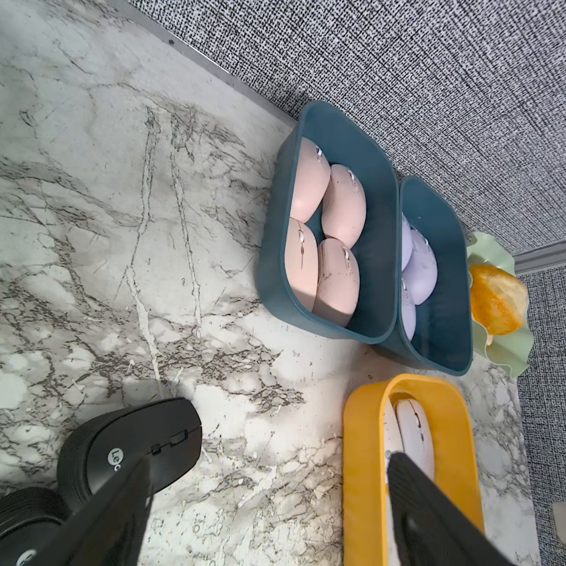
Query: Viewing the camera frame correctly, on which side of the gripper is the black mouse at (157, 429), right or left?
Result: Left
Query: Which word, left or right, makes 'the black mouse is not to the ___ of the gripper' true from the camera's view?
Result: Right
